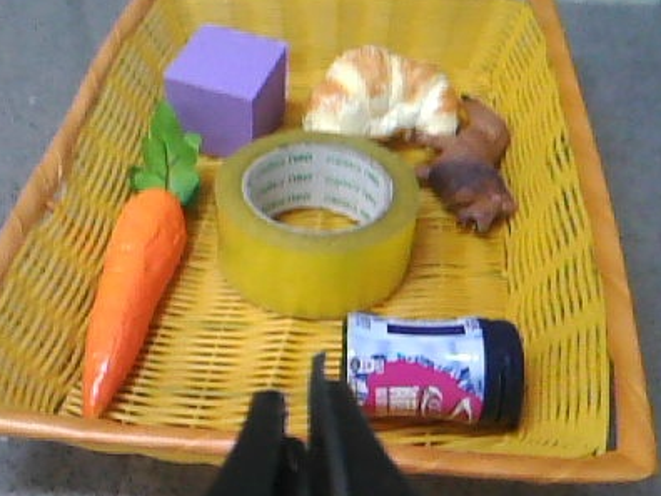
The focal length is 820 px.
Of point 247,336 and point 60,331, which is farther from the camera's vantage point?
point 247,336

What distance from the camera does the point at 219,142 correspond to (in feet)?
1.70

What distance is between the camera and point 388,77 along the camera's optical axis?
51.5cm

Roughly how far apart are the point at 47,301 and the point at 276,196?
14.7 centimetres

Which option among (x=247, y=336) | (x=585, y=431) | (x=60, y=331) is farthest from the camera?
(x=247, y=336)

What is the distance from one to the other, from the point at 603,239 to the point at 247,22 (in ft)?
1.02

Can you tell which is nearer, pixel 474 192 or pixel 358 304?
pixel 358 304

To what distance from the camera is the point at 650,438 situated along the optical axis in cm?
32.3

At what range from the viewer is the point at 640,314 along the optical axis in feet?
1.49

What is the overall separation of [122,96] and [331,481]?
1.519 ft

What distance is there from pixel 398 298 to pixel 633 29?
1.270 ft

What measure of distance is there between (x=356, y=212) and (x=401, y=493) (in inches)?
16.01

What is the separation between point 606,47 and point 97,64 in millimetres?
405

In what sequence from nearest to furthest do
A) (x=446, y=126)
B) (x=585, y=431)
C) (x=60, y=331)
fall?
(x=585, y=431), (x=60, y=331), (x=446, y=126)

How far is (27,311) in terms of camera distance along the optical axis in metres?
0.39

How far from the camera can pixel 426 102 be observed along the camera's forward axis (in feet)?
1.69

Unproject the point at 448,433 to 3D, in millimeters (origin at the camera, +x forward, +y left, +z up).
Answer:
(388, -54, -86)

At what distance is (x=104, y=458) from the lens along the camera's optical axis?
37.9cm

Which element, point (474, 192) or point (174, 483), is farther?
point (474, 192)

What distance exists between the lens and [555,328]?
39.7 cm

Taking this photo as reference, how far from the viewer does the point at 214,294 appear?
449 mm

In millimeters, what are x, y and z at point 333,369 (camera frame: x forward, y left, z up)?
(412, -1, -61)

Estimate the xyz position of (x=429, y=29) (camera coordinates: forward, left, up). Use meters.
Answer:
(0.591, -0.071, 0.157)
